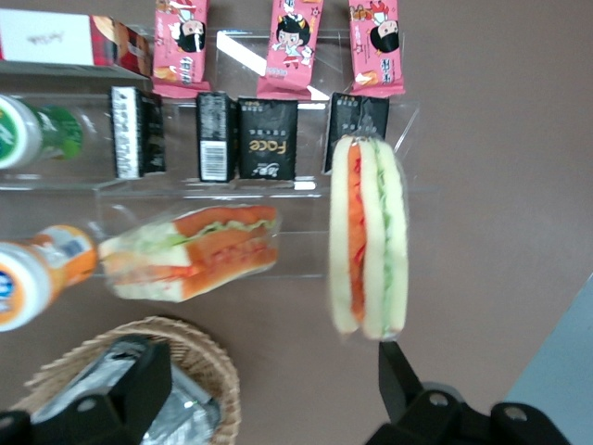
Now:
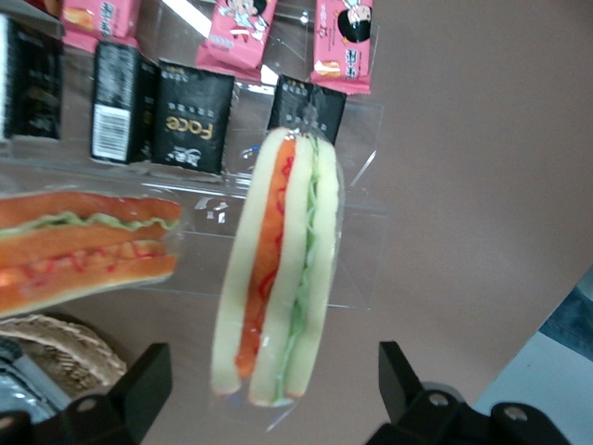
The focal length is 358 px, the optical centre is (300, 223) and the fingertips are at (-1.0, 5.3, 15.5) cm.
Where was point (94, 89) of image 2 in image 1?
[199, 129]
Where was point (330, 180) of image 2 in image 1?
[392, 171]
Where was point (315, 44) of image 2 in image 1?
[353, 60]
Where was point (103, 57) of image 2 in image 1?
[203, 105]
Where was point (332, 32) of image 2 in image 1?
[366, 48]
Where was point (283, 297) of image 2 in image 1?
[374, 263]
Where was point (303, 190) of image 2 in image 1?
[373, 182]
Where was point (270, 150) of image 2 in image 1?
[341, 156]
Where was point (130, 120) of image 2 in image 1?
[226, 149]
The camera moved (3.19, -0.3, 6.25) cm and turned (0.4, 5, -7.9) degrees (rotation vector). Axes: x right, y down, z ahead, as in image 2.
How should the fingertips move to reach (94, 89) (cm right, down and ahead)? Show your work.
Same point in image 1: (199, 129)
Lens distortion: small
With the camera's turn undone = (199, 129) rotated by (-0.4, -5, 7.9) degrees = (179, 114)
Disparity in x = 179 - 94 = 85 px
Pixels from centre = 179 - 300 = -121 px
Depth = (focal length * move right - pixels from centre * move ahead) / disparity = (358 * 3.19 - (-121) * 6.25) / 85 = (1142.02 - (-756.25)) / 85 = 1898.27 / 85 = 22.3 cm
Right of the camera ~ -12.9 cm
Down from the camera ~ -8.5 cm
Offset = (right, down, depth) - fingertips = (-12.9, -8.5, 22.3) - (-1.0, 5.3, 15.5) = (-11.9, -13.8, 6.8) cm
Is that point where the fingertips would close? no
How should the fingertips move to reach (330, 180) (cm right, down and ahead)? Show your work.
Same point in image 1: (392, 171)
Lens distortion: small
With the camera's turn undone = (392, 171) rotated by (-0.4, -5, 7.9) degrees = (365, 185)
Disparity in x = 365 - 330 = 35 px
Pixels from centre = 365 - 300 = 65 px
Depth = (focal length * move right - pixels from centre * move ahead) / disparity = (358 * 3.19 - 65 * 6.25) / 35 = (1142.02 - 406.25) / 35 = 735.77 / 35 = 21.0 cm
Right of the camera = (x - centre x) * depth / focal length = (330 - 300) * 21.0 / 358 = 1.8 cm
Down from the camera = (y - centre y) * depth / focal length = (180 - 223) * 21.0 / 358 = -2.5 cm
Offset = (right, down, depth) - fingertips = (1.8, -2.5, 21.0) - (-1.0, 5.3, 15.5) = (2.8, -7.8, 5.5) cm
Is that point where the fingertips would close? no
